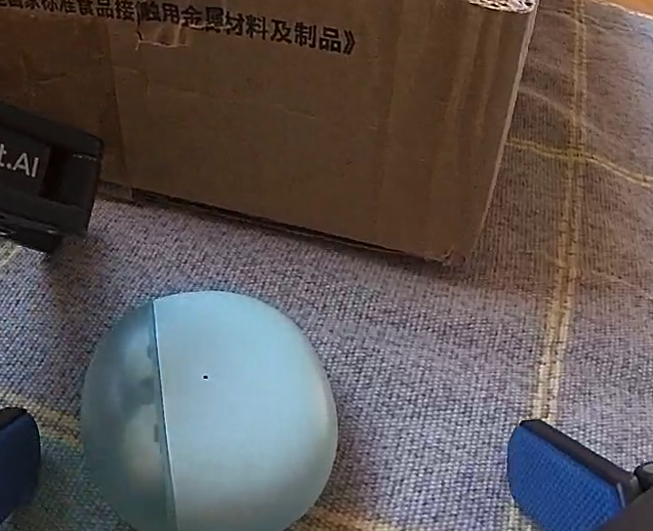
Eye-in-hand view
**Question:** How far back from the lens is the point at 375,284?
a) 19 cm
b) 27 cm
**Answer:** a)

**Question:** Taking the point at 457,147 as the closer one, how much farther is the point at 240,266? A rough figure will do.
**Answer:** 3 cm

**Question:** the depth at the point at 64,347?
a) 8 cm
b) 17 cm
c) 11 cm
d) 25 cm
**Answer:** b)

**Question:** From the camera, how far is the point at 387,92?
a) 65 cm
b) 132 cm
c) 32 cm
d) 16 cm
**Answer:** d)

